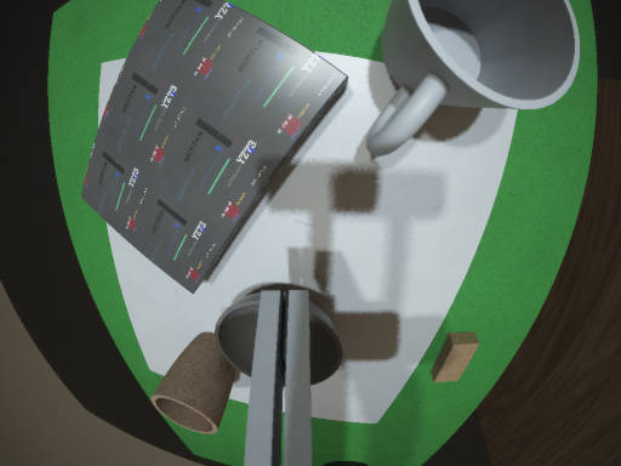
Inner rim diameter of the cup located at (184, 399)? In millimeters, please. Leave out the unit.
55
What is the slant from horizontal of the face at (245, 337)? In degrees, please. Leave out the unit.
53
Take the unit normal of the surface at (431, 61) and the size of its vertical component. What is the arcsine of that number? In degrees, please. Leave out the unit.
0
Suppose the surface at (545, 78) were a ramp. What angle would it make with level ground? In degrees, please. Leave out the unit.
90
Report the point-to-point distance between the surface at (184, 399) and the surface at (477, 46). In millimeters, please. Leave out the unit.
320
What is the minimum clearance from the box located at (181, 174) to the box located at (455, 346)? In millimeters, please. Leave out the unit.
200
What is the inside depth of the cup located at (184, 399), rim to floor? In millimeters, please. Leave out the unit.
82
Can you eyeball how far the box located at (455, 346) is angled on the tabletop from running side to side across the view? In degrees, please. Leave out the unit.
88
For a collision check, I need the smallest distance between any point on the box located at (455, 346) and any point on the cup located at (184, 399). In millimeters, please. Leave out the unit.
196
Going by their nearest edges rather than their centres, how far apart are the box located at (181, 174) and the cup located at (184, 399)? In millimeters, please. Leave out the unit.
66
